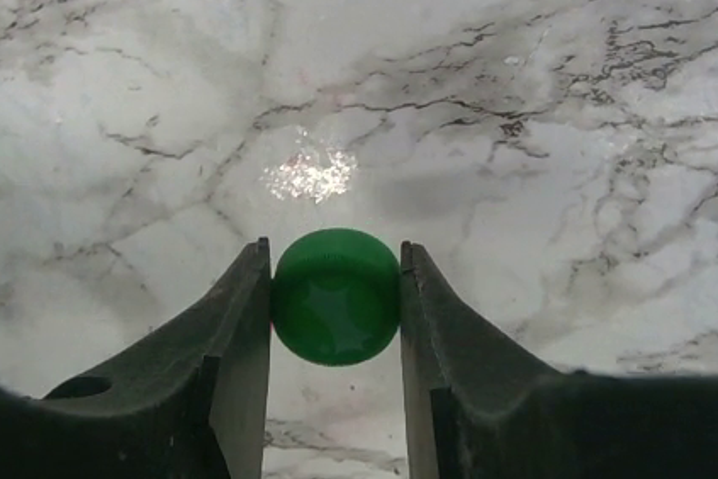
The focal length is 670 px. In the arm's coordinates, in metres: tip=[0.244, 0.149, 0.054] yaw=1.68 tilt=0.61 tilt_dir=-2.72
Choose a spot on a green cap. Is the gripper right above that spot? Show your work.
Green cap: at (336, 276)
Going straight down, the gripper lands at: (344, 261)
Gap right in the image ≈ 0.000 m
Gap up in the image ≈ 0.000 m
Image right, in the arm's axes = (cos(yaw), sin(yaw)) = (cos(1.68), sin(1.68)) = (-0.109, 0.994)
Image up, in the arm's axes = (-sin(yaw), cos(yaw)) = (-0.994, -0.109)
Move = gap right * image right + gap up * image up = 0.000 * (-0.109, 0.994) + 0.000 * (-0.994, -0.109) = (0.000, 0.000) m
New position = tip + move = (0.244, 0.149) + (0.000, 0.000) = (0.244, 0.149) m
Length of the move = sqrt(0.000^2 + 0.000^2) = 0.000 m
Lined up (within 0.02 m)? 0.000 < 0.02, so yes
